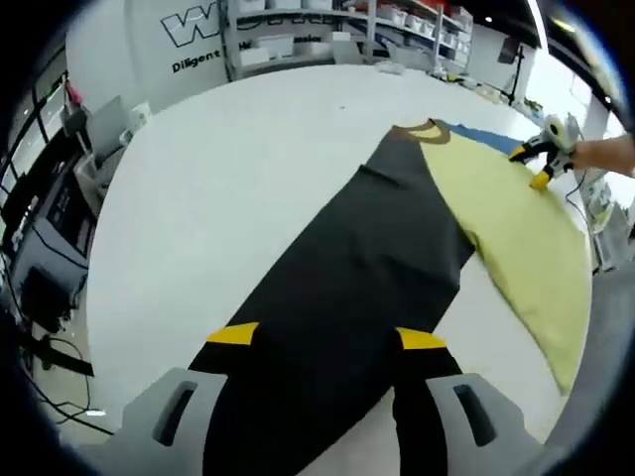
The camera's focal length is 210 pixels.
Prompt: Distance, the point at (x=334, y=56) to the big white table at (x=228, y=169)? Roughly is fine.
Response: It comes to 82 inches.

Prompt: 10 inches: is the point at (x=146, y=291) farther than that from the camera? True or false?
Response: False

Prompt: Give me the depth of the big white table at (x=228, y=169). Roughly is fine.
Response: The depth is 9 inches.

